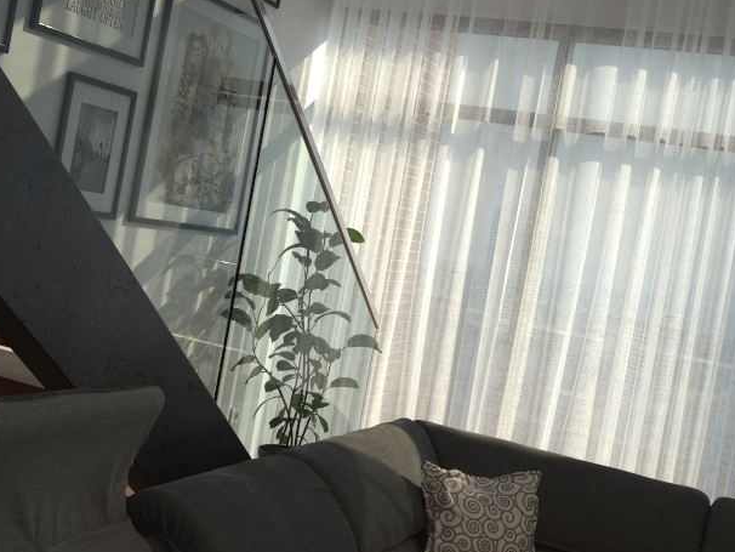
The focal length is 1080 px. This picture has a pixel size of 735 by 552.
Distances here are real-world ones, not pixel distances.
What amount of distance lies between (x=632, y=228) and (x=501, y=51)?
103 cm

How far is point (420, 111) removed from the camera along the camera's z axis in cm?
531

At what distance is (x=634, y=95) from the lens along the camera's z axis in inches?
196

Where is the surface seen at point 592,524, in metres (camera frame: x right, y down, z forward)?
(0.66, 0.73, 3.23)

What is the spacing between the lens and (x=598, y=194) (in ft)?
16.0

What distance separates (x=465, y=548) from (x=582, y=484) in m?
0.48

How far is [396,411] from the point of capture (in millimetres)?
5228

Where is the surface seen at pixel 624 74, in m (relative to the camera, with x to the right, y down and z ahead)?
(1.15, -0.90, 4.84)

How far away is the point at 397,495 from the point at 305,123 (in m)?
1.06

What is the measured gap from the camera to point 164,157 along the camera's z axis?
2336 millimetres

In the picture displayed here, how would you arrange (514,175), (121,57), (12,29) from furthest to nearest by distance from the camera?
(514,175) > (121,57) > (12,29)

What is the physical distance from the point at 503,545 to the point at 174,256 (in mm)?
1331

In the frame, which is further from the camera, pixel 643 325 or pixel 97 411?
pixel 643 325

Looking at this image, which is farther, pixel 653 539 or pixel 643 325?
pixel 643 325

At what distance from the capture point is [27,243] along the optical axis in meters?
1.91

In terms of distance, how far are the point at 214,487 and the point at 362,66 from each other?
11.0 feet

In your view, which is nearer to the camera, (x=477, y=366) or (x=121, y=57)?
(x=121, y=57)

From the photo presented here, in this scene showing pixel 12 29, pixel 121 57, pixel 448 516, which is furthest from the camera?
pixel 448 516

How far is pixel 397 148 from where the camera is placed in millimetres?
5324

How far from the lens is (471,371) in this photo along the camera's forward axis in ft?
17.0

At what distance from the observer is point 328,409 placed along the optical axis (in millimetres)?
3445

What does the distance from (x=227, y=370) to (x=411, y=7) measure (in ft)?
9.67

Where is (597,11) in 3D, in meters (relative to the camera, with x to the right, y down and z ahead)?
(1.06, -1.22, 4.97)
